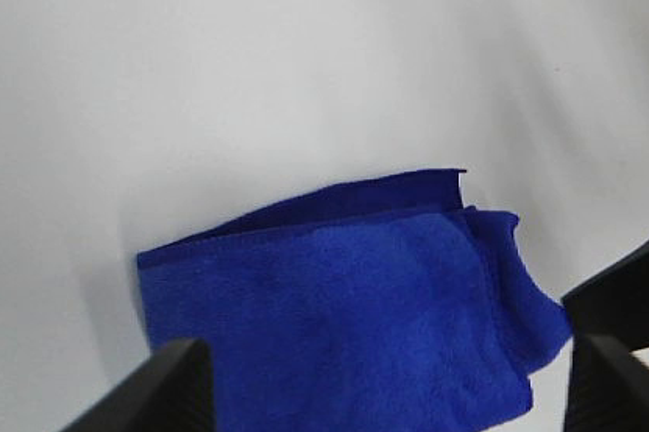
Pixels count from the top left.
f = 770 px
Input: To get my fingers lined up with the towel at pixel 376,322, which way and how far do I move sideways? Use inches.
Output: 0.1 to the left
Input: Estimate depth: the towel at pixel 376,322. Use inches. Just the number.
Output: 12.1
